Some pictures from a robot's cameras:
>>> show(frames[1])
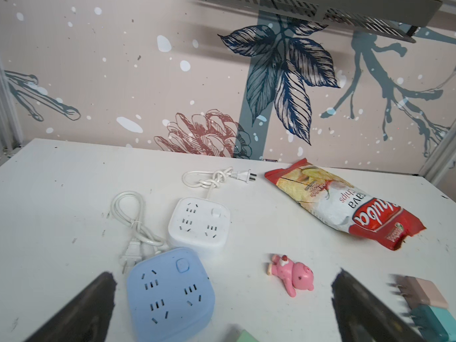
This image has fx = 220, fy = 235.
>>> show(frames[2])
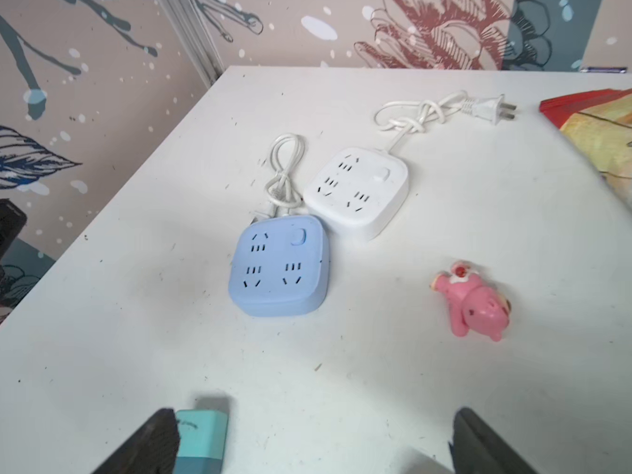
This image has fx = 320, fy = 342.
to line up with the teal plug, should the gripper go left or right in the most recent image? Left.
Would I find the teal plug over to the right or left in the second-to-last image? Right.
